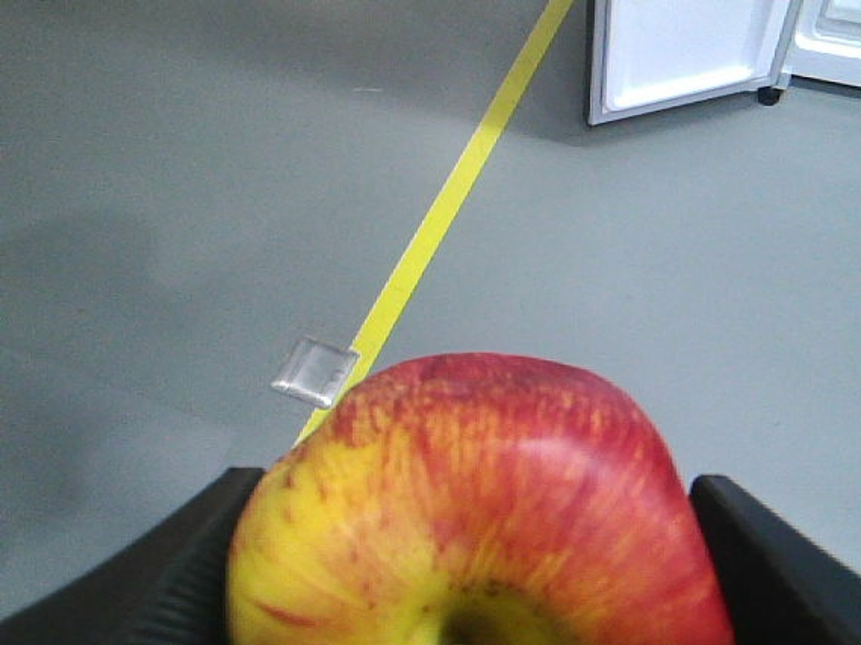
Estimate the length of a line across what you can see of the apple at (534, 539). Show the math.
Real size ≈ 6.6 cm
Edge pixels: (233, 539), (702, 539)
Apparent size = 702 − 233 = 469 px
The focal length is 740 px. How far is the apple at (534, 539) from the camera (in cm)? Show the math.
Depth = focal length × real size / apparent size = 740 × 6.6 / 469 = 10.4 cm
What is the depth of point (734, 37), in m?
1.38
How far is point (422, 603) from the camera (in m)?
0.10
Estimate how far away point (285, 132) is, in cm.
164.1
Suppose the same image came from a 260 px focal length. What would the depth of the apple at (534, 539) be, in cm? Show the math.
Depth = focal length × real size / apparent size = 260 × 6.6 / 469 = 3.7 cm
